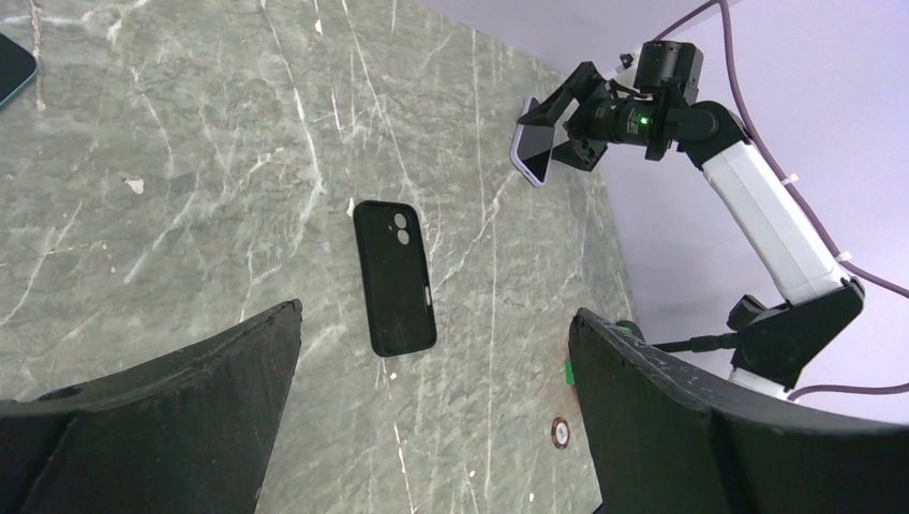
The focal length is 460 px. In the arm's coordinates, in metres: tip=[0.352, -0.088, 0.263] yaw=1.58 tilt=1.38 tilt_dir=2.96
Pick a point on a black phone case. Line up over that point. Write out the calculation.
Black phone case: at (392, 261)
Spot straight below the gripper: (189, 387)
Gap right in the image ≈ 0.157 m
Gap up in the image ≈ 0.140 m
Image right, in the arm's axes = (cos(yaw), sin(yaw)) = (cos(1.58), sin(1.58)) = (-0.009, 1.000)
Image up, in the arm's axes = (-sin(yaw), cos(yaw)) = (-1.000, -0.009)
Move = gap right × image right + gap up × image up = 0.157 × (-0.009, 1.000) + 0.140 × (-1.000, -0.009) = (-0.141, 0.156) m
New position = tip + move = (0.352, -0.088) + (-0.141, 0.156) = (0.211, 0.068) m
Distance to move = √((-0.141)² + 0.156²) = 0.210 m
Lined up to begin with (within 0.02 m)? 0.210 ≥ 0.02, so no
